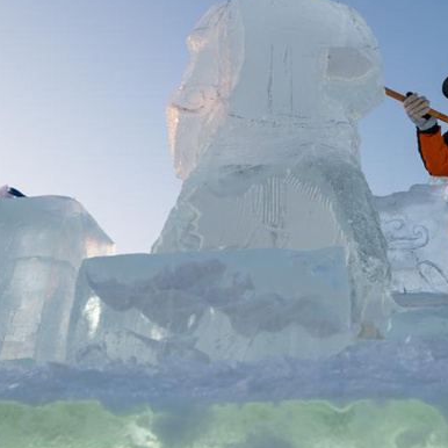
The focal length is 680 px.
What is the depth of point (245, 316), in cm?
243.6
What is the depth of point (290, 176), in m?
3.316
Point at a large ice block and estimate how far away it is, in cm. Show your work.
Location: (211, 305)
Opposite edges: (72, 317), (348, 298)
Span in pixels = √((348 − 72)² + (317 − 298)²) = 277 px
Actual span ≈ 100.2 cm
Distance from the camera = focal length × actual span / span in pixels = 680 × 100.2 / 277 = 246.0 cm
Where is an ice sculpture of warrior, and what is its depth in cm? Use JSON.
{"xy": [279, 124], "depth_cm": 350.3}
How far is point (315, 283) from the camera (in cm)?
246.2
